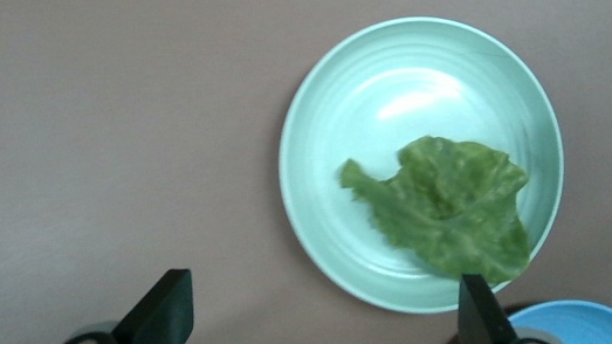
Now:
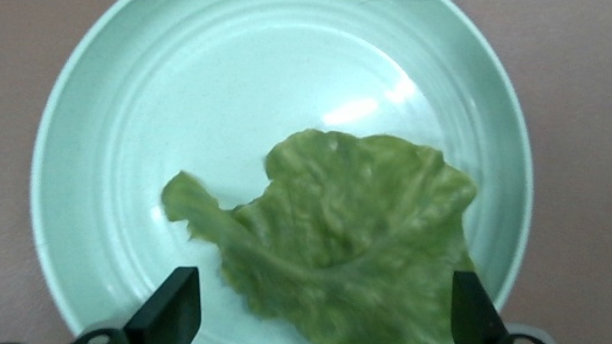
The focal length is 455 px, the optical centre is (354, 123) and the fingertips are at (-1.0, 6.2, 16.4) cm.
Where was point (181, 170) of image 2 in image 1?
[349, 157]
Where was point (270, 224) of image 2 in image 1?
[405, 192]
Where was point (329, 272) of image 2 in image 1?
[443, 221]
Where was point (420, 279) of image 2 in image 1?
[490, 230]
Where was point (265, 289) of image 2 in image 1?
[404, 230]
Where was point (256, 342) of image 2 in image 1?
[390, 261]
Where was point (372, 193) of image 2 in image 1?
[464, 177]
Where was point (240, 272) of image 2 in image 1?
[388, 219]
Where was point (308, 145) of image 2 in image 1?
[426, 146]
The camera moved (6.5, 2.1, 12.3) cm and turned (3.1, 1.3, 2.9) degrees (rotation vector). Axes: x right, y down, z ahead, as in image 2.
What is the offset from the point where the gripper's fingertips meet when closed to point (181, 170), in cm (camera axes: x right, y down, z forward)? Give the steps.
Match in image 1: (349, 157)
Lens distortion: small
Corrected for the turn = (349, 157) rotated by (-3.1, -1.3, -2.9) degrees = (341, 182)
Disparity in x = 341 − 181 = 160 px
Pixels from centre = 341 − 354 = -13 px
Depth = (focal length × move right − pixels from centre × move ahead) ÷ disparity = (455 × 6.5 − (-13) × 12.3) ÷ 160 = (2957.5 − (-159.9)) ÷ 160 = 3117.4 ÷ 160 = 19.5 cm
Right of the camera = (x − centre x) × depth ÷ focal length = (181 − 354) × 19.5 ÷ 455 = -7.4 cm
Down from the camera = (y − centre y) × depth ÷ focal length = (170 − 123) × 19.5 ÷ 455 = 2.0 cm
From the fingertips = (right, down, depth) − fingertips = (-7.4, 2.0, 19.5) − (-1.0, 6.2, 16.4) = (-6.4, -4.2, 3.1) cm
If I closed now, would that point be between the fingertips? no
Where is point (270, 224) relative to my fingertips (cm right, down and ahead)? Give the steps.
Match in image 1: (405, 192)
Lens distortion: small
Corrected for the turn = (405, 192) rotated by (-3.1, -1.3, -2.9) degrees = (399, 215)
Disparity in x = 399 − 270 = 129 px
Pixels from centre = 399 − 354 = 45 px
Depth = (focal length × move right − pixels from centre × move ahead) ÷ disparity = (455 × 6.5 − 45 × 12.3) ÷ 129 = (2957.5 − 553.5) ÷ 129 = 2404 ÷ 129 = 18.6 cm
Right of the camera = (x − centre x) × depth ÷ focal length = (270 − 354) × 18.6 ÷ 455 = -3.4 cm
Down from the camera = (y − centre y) × depth ÷ focal length = (224 − 123) × 18.6 ÷ 455 = 4.1 cm
From the fingertips = (right, down, depth) − fingertips = (-3.4, 4.1, 18.6) − (-1.0, 6.2, 16.4) = (-2.4, -2.1, 2.2) cm
If I closed now, would that point be between the fingertips? no
